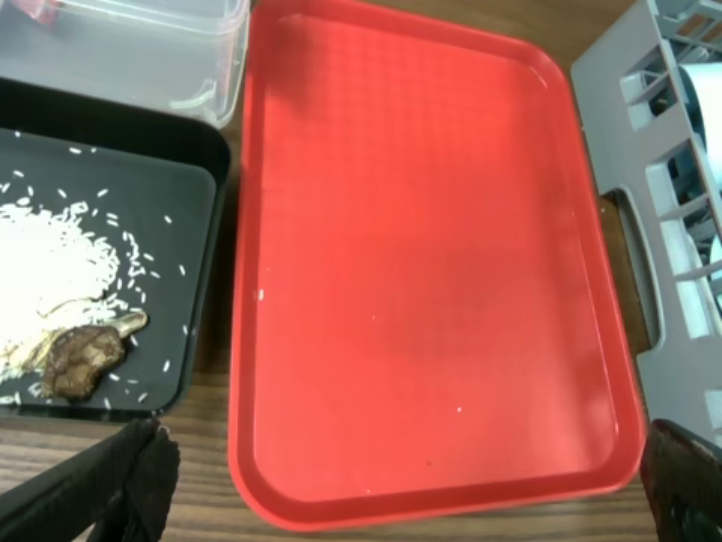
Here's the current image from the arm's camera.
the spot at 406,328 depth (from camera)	34.7 cm
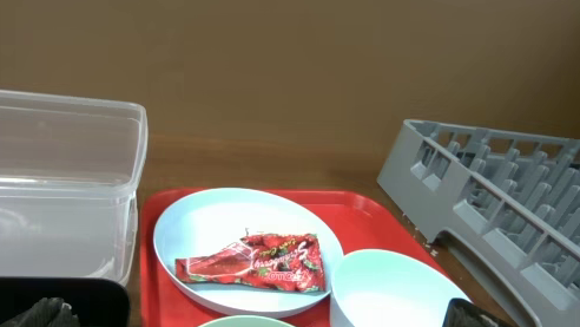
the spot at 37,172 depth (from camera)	40.3 cm
